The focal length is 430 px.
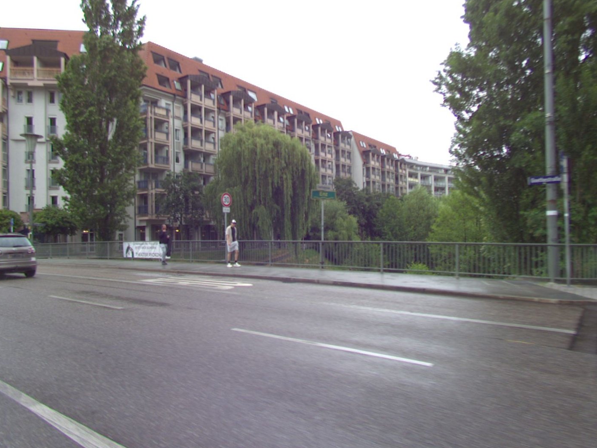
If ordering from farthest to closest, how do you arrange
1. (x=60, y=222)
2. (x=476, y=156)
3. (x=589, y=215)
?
(x=60, y=222) > (x=476, y=156) > (x=589, y=215)

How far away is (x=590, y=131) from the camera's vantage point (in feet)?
44.1

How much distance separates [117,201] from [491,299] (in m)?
30.0

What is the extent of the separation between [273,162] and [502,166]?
29978 mm

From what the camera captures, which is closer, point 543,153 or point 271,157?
point 543,153

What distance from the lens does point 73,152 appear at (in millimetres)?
32345

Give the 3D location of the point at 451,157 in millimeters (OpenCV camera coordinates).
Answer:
(6070, -2599, 17487)

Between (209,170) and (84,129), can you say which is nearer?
(84,129)

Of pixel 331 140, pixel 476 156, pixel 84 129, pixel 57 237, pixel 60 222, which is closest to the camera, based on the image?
pixel 476 156

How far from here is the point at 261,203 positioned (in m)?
44.5

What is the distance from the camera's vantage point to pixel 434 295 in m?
10.4

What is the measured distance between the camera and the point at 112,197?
115 ft

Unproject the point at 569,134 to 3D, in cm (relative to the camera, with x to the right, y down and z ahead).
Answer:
(829, -266, 1372)

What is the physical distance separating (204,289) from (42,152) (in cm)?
4208

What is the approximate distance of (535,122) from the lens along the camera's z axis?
559 inches

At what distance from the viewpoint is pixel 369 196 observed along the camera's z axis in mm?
74723

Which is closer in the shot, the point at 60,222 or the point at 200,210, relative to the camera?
the point at 60,222

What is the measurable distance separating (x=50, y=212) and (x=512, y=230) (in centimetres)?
3809

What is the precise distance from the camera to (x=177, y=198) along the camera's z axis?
42.1 metres

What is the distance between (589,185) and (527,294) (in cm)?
673

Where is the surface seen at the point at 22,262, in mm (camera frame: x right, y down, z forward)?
(-8664, 1188, 12841)

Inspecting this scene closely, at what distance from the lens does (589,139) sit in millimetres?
13533

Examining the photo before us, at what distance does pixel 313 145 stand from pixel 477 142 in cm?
6147
